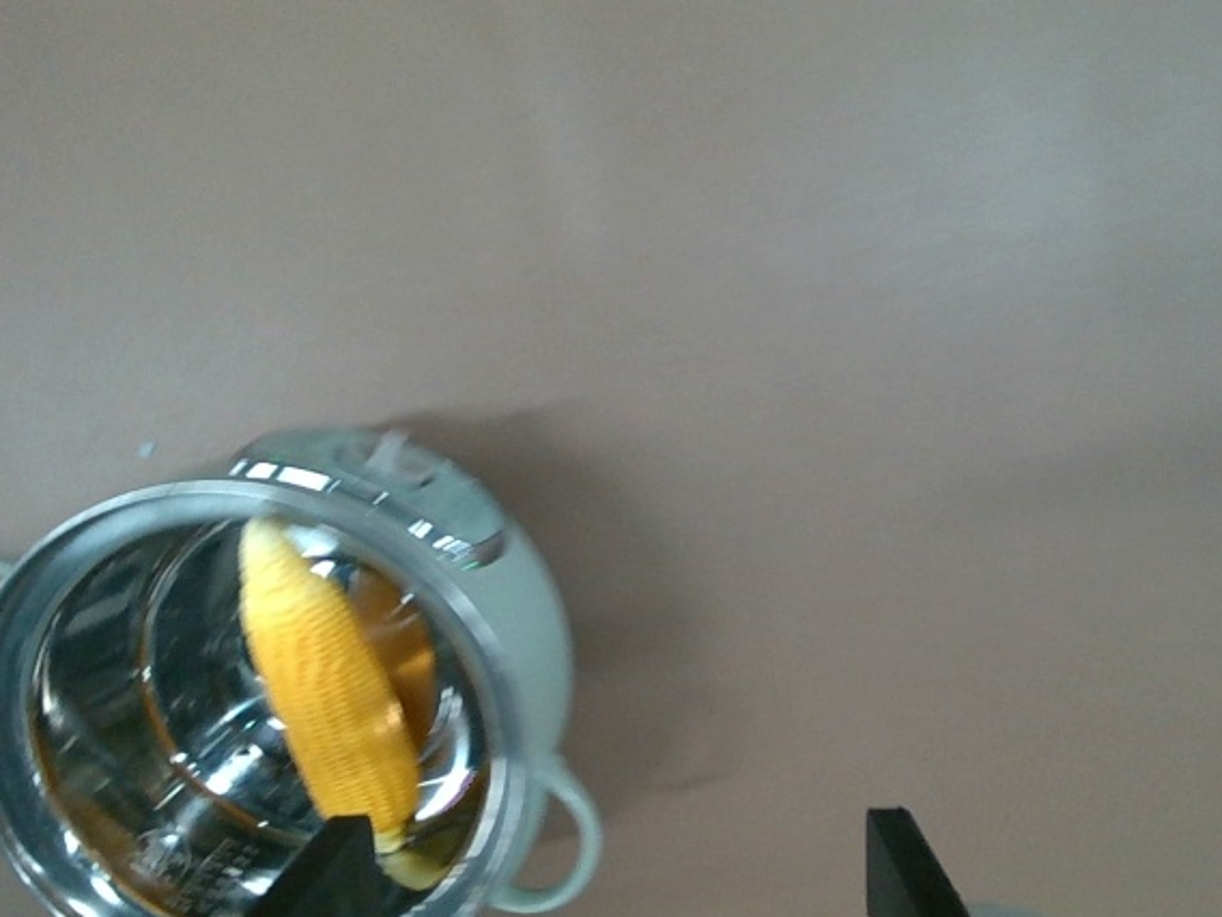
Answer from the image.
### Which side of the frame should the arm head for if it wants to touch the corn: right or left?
Left

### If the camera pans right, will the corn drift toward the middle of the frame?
No

